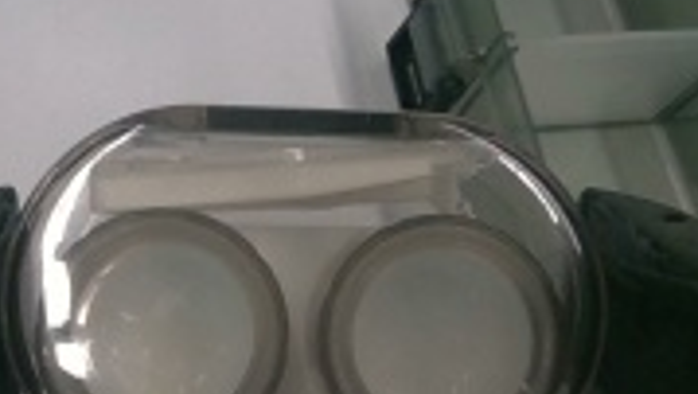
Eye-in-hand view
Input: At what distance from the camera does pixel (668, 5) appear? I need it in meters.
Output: 0.235 m, roughly.
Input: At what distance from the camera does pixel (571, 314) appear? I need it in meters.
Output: 0.083 m, roughly.
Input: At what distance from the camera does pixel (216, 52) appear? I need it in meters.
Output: 0.219 m, roughly.
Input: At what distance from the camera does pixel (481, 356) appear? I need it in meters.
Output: 0.077 m, roughly.
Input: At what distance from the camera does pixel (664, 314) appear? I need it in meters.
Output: 0.081 m, roughly.
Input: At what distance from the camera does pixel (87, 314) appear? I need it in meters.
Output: 0.072 m, roughly.
